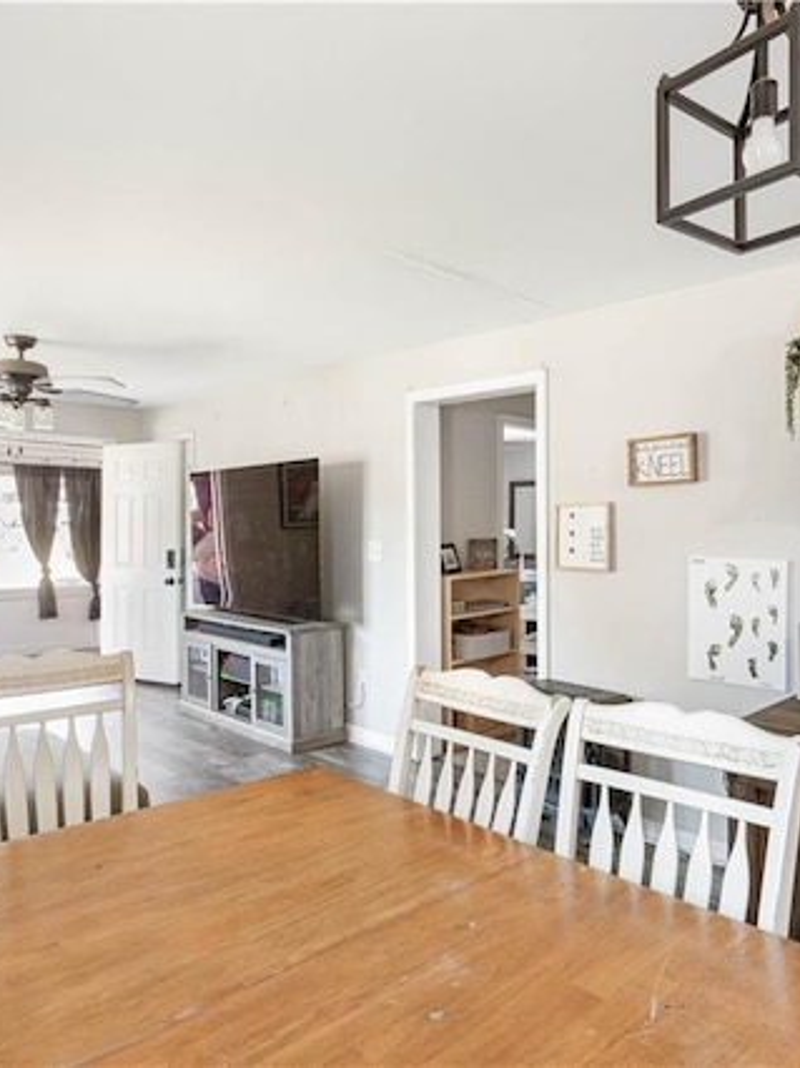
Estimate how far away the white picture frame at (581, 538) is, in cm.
358.6
